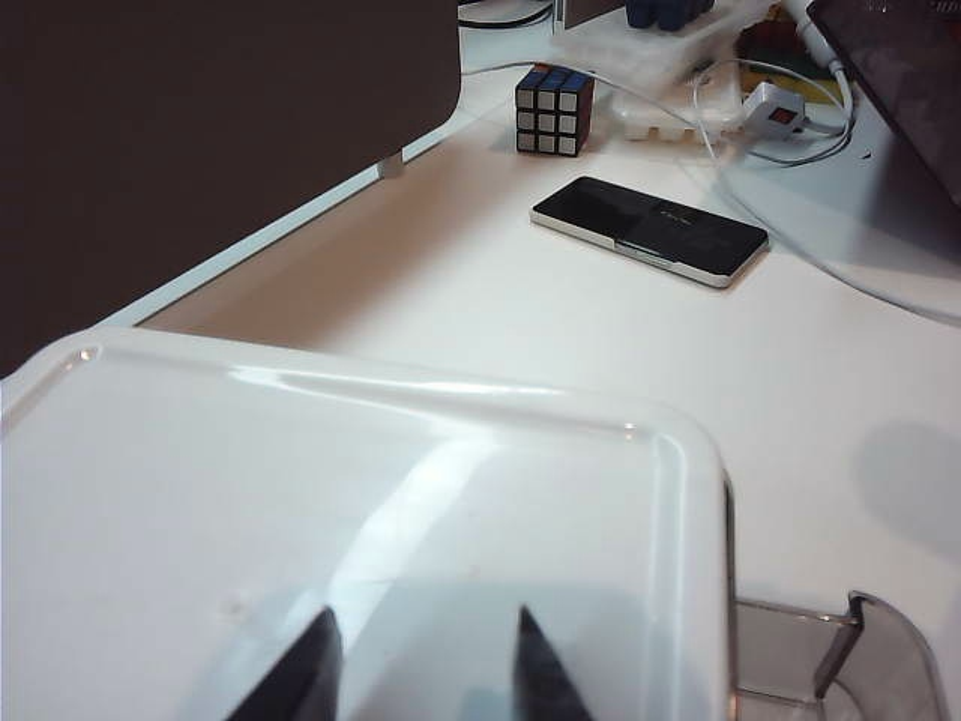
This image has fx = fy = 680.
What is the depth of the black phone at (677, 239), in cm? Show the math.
True span ≈ 15.7 cm
Opposite edges: (547, 199), (749, 261)
Span in the image = √((749 - 547)² + (261 - 199)²) = 211 px
Depth = focal length × true span / span in the image = 680 × 15.7 / 211 = 50.6 cm
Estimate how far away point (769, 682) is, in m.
0.259
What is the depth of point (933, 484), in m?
0.325
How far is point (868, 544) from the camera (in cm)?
30.2
